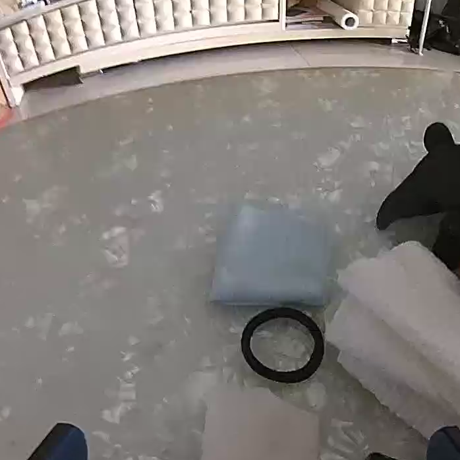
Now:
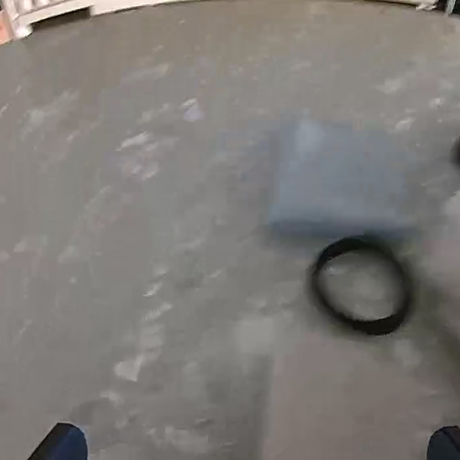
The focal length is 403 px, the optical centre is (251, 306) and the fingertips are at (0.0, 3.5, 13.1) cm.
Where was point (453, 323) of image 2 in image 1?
[352, 370]
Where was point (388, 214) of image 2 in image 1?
[306, 285]
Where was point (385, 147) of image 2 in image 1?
[310, 224]
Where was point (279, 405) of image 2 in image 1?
[212, 438]
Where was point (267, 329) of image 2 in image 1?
[211, 382]
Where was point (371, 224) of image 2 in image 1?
[291, 295]
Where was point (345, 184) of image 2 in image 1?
[273, 263]
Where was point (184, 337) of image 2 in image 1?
[152, 391]
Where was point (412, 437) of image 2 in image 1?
[316, 459]
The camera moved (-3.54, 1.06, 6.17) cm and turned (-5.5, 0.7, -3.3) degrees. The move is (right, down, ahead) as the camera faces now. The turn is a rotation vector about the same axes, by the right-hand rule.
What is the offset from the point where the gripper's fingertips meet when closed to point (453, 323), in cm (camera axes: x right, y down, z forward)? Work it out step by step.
Same point in image 1: (352, 370)
Lens distortion: too large to triangulate
Depth by eye ≈ 16.9 cm
Right of the camera ≈ 9.3 cm
Down from the camera ≈ 0.8 cm
Offset = (right, down, depth) - fingertips = (9.3, 0.8, 16.9) - (0.0, 3.5, 13.1) = (9.3, -2.7, 3.8) cm
Would the fingertips close on that exact spot? no
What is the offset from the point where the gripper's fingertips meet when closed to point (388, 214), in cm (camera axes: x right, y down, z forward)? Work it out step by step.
Same point in image 1: (306, 285)
Lens distortion: too large to triangulate
Depth by eye ≈ 19.1 cm
Right of the camera ≈ 6.9 cm
Down from the camera ≈ -4.6 cm
Offset = (right, down, depth) - fingertips = (6.9, -4.6, 19.1) - (0.0, 3.5, 13.1) = (6.9, -8.1, 6.0) cm
Would the fingertips close on that exact spot? no
